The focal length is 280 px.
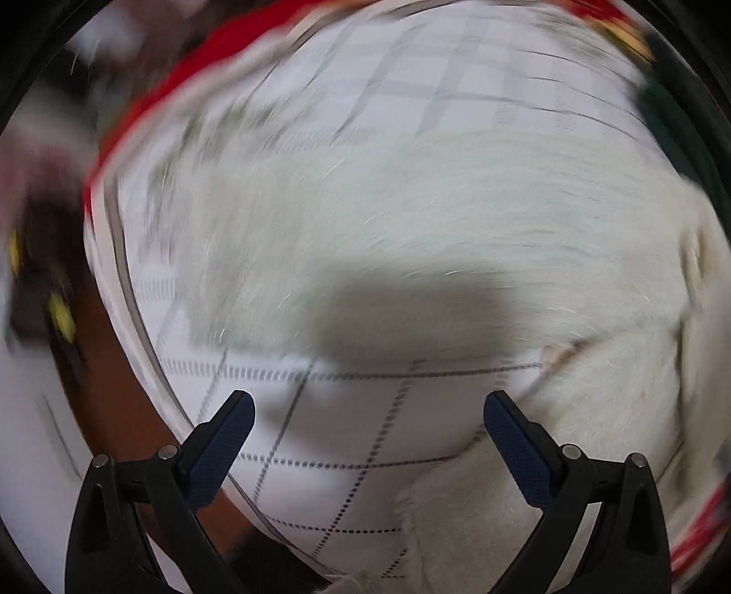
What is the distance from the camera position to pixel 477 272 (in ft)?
0.625

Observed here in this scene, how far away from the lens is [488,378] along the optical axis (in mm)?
189

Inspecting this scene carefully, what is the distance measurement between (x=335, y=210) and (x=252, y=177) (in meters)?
0.084

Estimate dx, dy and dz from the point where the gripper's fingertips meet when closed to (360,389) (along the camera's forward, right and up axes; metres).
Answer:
(0.064, -0.004, -0.021)

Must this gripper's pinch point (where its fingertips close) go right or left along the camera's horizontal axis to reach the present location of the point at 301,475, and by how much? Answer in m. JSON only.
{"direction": "left", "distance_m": 0.052}

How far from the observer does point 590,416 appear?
18.0 cm

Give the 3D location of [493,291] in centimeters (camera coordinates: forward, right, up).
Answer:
(18.9, 9.2, 1.5)

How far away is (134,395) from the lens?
0.715ft

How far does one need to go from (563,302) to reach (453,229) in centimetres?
10.8

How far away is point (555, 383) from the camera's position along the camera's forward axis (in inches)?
7.25

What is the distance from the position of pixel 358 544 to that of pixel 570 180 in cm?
38.6

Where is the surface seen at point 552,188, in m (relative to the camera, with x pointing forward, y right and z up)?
(0.191, 0.167, 0.111)

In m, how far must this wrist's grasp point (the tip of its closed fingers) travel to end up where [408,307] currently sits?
0.078

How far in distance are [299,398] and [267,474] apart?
76mm

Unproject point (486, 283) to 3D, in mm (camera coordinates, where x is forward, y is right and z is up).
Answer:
(189, 87, 21)

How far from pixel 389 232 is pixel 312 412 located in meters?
0.144

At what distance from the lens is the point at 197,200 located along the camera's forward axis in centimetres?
20.3

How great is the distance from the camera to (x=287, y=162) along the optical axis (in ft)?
0.682

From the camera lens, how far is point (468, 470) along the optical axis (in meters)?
0.174

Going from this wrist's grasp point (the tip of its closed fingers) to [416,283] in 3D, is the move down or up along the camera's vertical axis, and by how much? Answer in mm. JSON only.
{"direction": "up", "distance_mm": 54}

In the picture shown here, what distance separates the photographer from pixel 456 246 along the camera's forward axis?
0.193m

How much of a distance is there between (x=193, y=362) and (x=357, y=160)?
0.218 m
